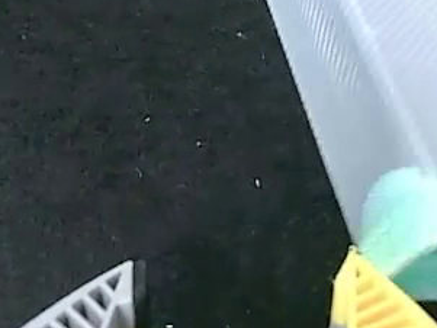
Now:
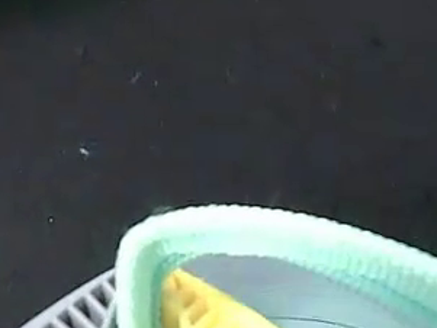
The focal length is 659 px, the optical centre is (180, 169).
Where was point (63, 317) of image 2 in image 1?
on the gripper
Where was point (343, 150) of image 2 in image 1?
[218, 5]
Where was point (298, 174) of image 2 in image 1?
[162, 32]
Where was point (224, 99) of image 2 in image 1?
out of view
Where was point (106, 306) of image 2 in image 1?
on the gripper
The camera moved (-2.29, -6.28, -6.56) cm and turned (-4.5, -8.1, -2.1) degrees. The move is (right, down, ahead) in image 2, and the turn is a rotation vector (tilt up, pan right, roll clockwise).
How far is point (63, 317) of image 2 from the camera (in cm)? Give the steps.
Same point in image 1: it moves with the camera, so can't triangulate
Depth ~ 11.4 cm
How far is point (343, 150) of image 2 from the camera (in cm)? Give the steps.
Same point in image 1: (218, 5)
Lens distortion: small
Corrected for the turn = (218, 5) rotated by (4.5, 8.1, 2.1) degrees = (322, -52)
Shift in y = -52 - 150 = -202 px
Pixels from centre = -52 - 169 = -221 px
Depth = (focal length * move down - pixels from centre * move ahead) / shift = (659 * (-6.28) - (-221) * (-6.56)) / (-202) = (-4138.52 - 1449.76) / (-202) = -5588.28 / (-202) = 27.7 cm
